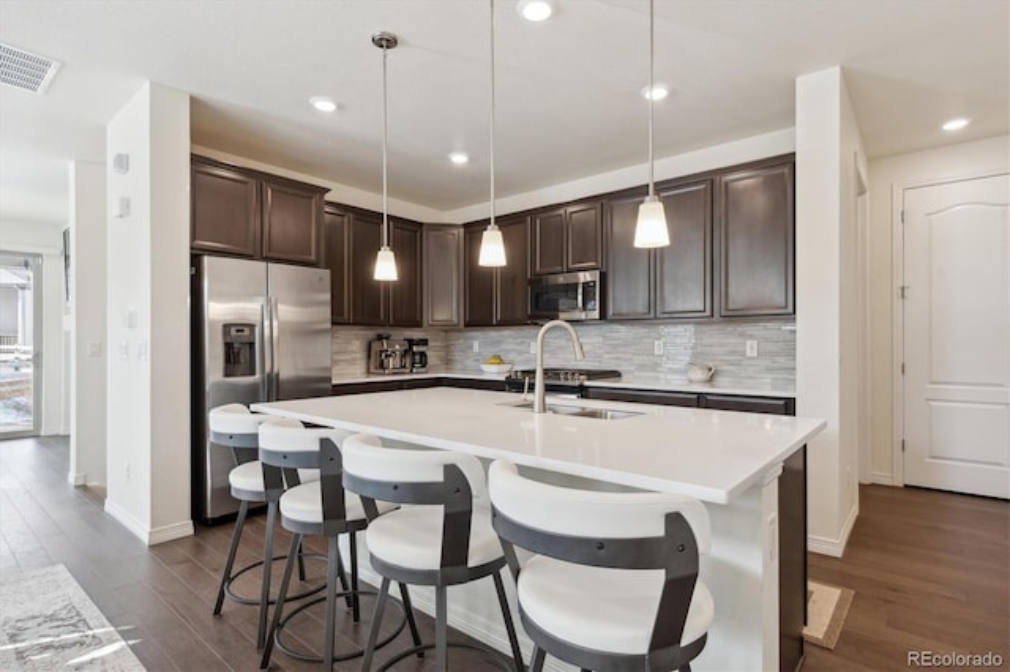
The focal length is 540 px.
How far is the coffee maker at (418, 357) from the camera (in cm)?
571.5
